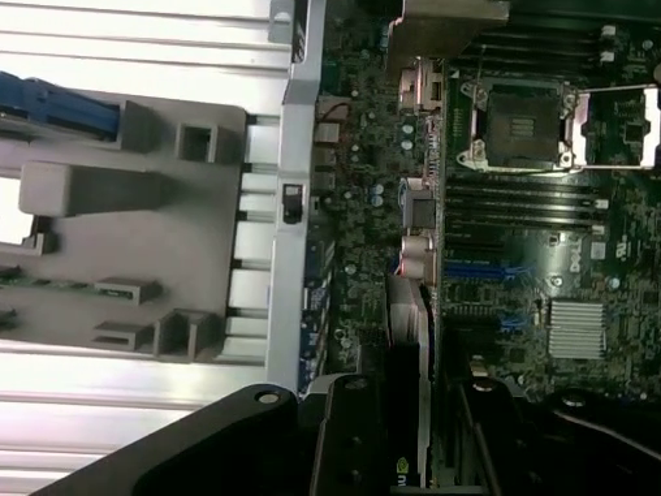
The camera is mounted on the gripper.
Question: Seen from the wrist camera, is moving the card toward the small silver heat sink at pixel <575, 328> a move to the right or to the left?
Answer: right

Question: To land on the socket, should the card move up or down on screen?
Answer: up

Question: Moving the card horizontally to reach the socket: right or left?
Answer: right

Question: From the small silver heat sink at pixel <575, 328>, is the socket down or up in the frame?
Answer: up

Question: Does the small silver heat sink at pixel <575, 328> have a width smaller than 3 inches? Yes or no?
Answer: yes

Question: Thinking about the card, would the socket need to go farther away from the camera or closer to the camera to end up in the same spot?
Answer: closer

Question: Does the small silver heat sink at pixel <575, 328> lie closer to the camera than the card, or farther from it?
Answer: farther

